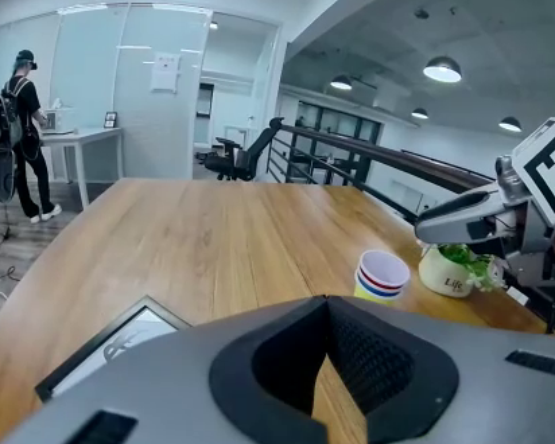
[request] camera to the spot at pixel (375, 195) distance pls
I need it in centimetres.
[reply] 96.5 cm
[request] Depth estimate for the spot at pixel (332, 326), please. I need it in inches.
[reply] 3.9 in
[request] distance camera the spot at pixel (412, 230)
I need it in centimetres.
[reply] 59.3 cm
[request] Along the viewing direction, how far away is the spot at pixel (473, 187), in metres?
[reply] 0.464 m
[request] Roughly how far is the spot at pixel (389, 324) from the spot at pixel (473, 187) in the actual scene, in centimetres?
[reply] 71.6 cm
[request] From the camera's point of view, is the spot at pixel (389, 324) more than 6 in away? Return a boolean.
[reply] False
